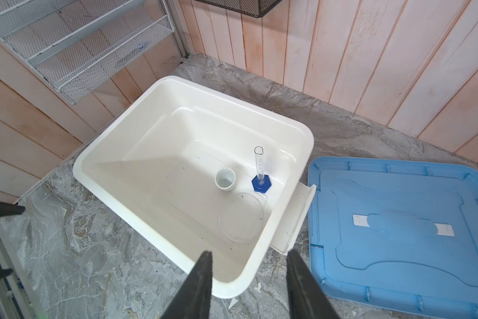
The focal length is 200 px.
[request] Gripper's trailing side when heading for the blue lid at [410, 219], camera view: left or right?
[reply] Left.
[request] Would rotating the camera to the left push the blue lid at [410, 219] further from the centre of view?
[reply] Yes.
